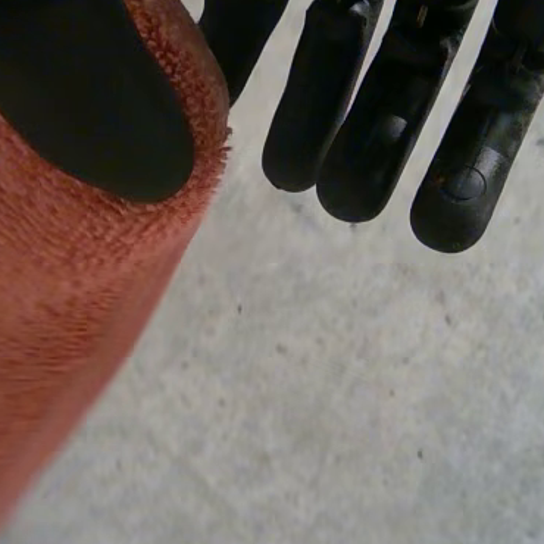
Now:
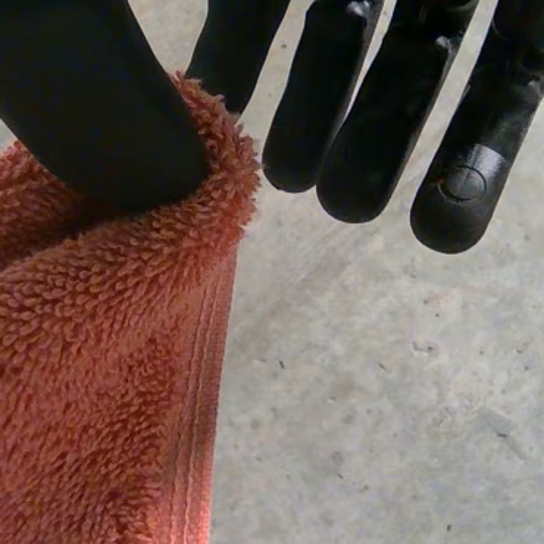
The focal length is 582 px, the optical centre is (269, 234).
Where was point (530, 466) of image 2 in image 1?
[324, 239]
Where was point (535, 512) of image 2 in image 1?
[330, 284]
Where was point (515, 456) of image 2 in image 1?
[309, 229]
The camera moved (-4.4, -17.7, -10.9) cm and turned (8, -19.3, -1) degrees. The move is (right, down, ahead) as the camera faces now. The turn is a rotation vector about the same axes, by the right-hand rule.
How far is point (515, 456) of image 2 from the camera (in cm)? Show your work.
Match in image 1: (309, 229)
Lens distortion: small
Without the rotation = (309, 229) rotated by (-8, 19.3, 1) degrees = (520, 317)
Disparity in y = 317 - 456 = -139 px
Pixels from centre = 317 - 234 = 83 px
Depth = (focal length × move down - pixels from centre × move ahead) / disparity = (582 × (-17.7) - 83 × (-10.9)) / (-139) = (-10301.4 - (-904.7)) / (-139) = -9396.7 / (-139) = 67.6 cm
